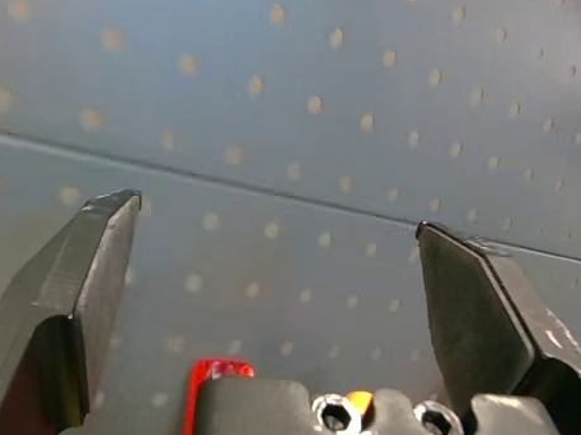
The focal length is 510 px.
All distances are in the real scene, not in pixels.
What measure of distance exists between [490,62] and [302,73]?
0.292 feet

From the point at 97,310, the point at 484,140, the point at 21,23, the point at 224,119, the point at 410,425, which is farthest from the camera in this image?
the point at 484,140

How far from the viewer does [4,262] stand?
14.9 centimetres

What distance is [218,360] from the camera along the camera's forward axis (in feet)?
0.63

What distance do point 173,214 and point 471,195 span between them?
135mm

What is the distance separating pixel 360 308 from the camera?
0.22 meters

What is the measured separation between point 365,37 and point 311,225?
7.2 centimetres

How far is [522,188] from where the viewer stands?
24.4cm

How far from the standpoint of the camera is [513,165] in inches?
9.33

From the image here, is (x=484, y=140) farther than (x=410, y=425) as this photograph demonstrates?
Yes

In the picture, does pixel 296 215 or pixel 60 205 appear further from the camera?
pixel 296 215

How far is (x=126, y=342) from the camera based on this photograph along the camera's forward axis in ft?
0.57

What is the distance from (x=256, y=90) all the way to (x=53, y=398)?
0.389 ft

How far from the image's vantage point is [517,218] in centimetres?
24.7

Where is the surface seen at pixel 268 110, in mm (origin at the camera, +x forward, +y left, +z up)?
(175, 8, 37)

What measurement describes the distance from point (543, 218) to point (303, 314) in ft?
0.44

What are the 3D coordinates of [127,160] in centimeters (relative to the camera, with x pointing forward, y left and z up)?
(15.8, 5.2, 1.8)

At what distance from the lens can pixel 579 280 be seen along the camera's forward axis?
11.03 inches

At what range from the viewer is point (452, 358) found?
0.357ft

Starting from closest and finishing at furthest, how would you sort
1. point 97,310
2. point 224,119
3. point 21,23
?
point 97,310, point 21,23, point 224,119

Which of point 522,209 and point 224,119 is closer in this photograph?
point 224,119

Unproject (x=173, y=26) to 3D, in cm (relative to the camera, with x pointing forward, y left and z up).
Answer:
(15.3, 3.7, 6.0)

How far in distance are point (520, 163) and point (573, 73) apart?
4.8 cm
